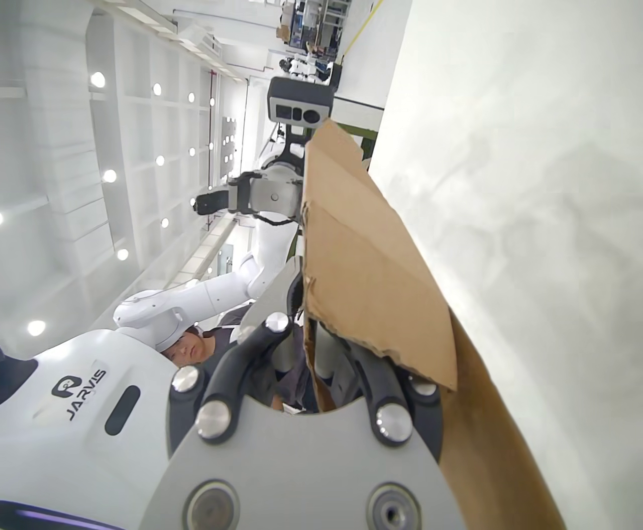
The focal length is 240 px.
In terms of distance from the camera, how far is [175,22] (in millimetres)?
4365

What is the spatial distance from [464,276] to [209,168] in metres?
8.269

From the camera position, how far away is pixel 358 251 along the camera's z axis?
3.42 inches

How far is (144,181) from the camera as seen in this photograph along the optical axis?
506.6cm

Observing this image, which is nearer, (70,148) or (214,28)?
(70,148)

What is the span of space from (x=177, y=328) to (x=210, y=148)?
7.915 meters

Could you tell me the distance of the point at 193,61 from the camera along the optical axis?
5.874 m

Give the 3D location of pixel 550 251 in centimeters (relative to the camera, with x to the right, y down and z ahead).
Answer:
(18.4, -0.3, 17.1)

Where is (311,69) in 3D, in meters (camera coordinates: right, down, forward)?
(-0.034, -3.315, 4.090)

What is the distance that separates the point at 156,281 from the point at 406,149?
6.372m

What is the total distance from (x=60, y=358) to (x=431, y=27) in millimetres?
800

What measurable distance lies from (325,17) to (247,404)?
622.6 centimetres

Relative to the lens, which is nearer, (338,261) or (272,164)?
(338,261)

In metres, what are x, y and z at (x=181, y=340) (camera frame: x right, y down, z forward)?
(-0.493, 0.316, 0.880)

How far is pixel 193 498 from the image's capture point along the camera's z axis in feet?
0.148

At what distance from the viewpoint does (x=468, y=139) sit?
0.895 ft

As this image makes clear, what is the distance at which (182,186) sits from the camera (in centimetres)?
630.7

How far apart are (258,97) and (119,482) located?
7912 mm

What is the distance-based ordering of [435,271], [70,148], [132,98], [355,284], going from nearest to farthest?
[355,284] < [435,271] < [70,148] < [132,98]

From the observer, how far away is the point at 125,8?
3391mm

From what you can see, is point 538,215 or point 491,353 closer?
point 538,215

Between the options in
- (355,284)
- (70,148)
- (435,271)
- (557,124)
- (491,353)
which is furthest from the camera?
(70,148)

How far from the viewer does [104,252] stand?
14.324 ft
